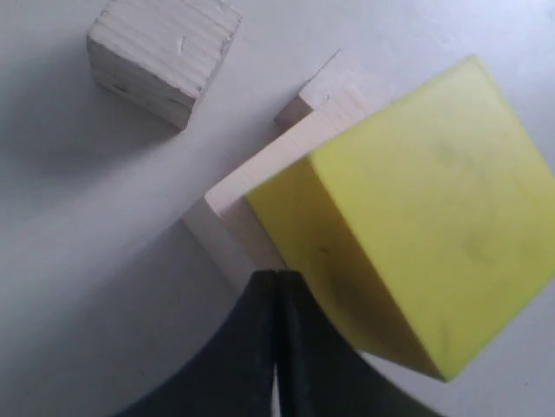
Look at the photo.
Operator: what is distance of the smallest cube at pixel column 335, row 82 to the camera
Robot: 21.7 cm
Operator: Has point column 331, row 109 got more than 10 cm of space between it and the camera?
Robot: yes
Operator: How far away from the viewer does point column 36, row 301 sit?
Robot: 19.5 cm
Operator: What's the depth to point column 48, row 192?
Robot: 20.4 cm
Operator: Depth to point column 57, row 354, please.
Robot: 19.4 cm
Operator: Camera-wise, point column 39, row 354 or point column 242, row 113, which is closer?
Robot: point column 39, row 354
